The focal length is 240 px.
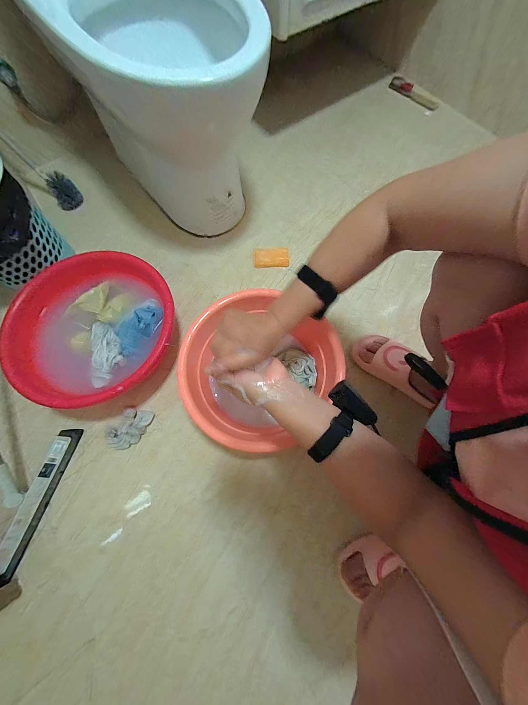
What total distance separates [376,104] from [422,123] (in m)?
0.185

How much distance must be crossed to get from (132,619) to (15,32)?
138.9 centimetres

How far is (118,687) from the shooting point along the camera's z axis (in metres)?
0.449

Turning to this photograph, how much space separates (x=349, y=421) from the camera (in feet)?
1.048

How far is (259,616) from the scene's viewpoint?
474 millimetres

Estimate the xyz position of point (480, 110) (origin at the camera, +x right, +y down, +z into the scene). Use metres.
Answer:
(0.726, -0.809, 0.818)

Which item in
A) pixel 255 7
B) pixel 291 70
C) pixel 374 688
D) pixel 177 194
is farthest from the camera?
pixel 291 70

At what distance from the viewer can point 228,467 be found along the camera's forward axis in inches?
22.14

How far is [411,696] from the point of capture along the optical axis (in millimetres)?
180

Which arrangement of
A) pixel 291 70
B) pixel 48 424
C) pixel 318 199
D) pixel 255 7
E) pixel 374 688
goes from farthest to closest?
1. pixel 291 70
2. pixel 318 199
3. pixel 48 424
4. pixel 255 7
5. pixel 374 688

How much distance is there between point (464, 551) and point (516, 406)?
0.449 feet

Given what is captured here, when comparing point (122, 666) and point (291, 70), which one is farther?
point (291, 70)

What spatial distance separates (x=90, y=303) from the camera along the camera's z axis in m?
0.586

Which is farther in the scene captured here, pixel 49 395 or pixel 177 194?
pixel 177 194

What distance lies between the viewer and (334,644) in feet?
1.517

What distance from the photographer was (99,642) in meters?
0.468

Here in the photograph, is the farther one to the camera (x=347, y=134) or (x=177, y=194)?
(x=347, y=134)

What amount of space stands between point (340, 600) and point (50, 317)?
85.3 cm

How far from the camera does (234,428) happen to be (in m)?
0.515

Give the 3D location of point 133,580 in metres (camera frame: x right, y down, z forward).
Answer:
(-0.263, 0.459, 0.491)

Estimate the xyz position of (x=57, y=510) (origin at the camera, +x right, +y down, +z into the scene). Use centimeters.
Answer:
(-44.6, 34.1, 52.5)

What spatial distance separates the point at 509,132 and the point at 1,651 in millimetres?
1877

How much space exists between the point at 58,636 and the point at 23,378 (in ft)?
1.635
